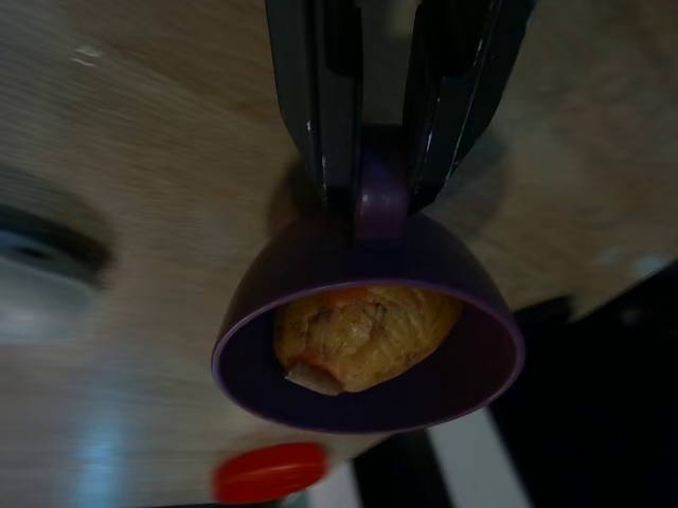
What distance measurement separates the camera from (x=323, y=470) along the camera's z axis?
17.70 inches

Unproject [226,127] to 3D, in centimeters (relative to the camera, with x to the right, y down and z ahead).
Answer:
(-4.2, -4.9, 15.4)

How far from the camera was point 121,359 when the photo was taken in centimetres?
24.7

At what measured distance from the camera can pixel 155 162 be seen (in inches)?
6.20

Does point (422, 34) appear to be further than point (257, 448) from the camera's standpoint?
No

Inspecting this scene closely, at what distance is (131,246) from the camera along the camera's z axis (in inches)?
7.29

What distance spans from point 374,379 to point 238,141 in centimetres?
10.3

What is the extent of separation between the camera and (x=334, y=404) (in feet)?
0.574

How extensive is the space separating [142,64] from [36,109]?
0.038 meters

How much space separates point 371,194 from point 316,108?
0.069ft

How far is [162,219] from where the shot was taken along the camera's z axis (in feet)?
0.588

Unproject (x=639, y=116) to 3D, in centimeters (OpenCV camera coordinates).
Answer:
(14.9, -7.1, 20.5)

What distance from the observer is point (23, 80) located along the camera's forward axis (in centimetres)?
12.5

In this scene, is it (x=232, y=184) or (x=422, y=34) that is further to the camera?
(x=232, y=184)

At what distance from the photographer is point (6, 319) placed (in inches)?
6.39

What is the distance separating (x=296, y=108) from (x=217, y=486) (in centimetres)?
46.7

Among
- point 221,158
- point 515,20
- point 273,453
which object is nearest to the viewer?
point 515,20

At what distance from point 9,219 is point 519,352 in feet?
0.628

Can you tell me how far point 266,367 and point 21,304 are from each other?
98 millimetres

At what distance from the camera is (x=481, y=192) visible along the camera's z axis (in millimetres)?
221

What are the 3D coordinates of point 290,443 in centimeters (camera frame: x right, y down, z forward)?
(-4.9, 18.8, 42.8)

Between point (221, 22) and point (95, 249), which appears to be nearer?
point (221, 22)

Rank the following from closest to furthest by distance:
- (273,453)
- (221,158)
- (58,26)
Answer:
(58,26)
(221,158)
(273,453)
